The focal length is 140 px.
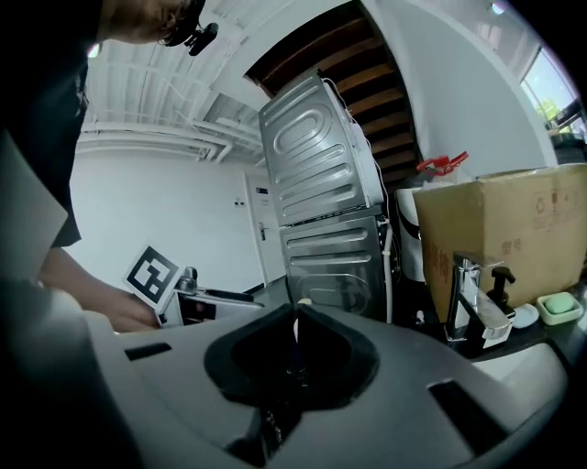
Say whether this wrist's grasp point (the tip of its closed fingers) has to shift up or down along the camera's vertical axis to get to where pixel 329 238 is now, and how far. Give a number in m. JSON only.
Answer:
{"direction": "up", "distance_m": 0.036}

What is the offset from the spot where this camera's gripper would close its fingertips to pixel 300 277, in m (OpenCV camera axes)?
(0.035, 0.174, 0.617)

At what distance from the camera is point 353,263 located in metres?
0.55

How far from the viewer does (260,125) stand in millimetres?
746

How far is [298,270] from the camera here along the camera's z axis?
2.387ft

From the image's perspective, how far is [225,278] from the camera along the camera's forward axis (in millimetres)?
1831

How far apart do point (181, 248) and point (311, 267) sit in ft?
5.57

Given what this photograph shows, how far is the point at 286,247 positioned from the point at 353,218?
38.5 cm

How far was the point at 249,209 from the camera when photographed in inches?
90.84

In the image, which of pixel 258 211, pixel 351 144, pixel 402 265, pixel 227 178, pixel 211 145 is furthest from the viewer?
pixel 258 211

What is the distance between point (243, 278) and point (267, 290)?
1.511ft

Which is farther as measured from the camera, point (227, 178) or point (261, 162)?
point (261, 162)

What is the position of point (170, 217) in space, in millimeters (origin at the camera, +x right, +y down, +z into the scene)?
(-1563, -215, 1383)

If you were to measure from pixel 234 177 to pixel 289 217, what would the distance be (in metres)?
1.99

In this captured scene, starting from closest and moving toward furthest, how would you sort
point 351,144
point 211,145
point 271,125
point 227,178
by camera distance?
point 351,144
point 271,125
point 211,145
point 227,178

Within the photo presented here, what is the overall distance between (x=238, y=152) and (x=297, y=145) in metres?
2.20

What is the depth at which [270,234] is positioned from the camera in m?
2.58

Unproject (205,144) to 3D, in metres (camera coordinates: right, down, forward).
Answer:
(-1.238, -1.259, 1.528)

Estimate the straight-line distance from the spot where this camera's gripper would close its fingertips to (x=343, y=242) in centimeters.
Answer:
50.7

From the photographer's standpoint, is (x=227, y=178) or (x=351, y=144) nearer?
(x=351, y=144)

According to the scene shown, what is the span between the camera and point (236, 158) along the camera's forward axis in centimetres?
221.3

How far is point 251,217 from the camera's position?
233.0cm

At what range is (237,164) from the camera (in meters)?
2.23

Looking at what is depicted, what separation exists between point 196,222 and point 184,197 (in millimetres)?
379

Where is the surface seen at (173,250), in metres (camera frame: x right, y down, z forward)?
(-1.487, 0.194, 1.378)

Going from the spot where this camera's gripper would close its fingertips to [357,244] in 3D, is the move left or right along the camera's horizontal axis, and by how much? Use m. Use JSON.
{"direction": "right", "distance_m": 0.259}

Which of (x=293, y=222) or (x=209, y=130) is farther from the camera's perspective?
(x=209, y=130)
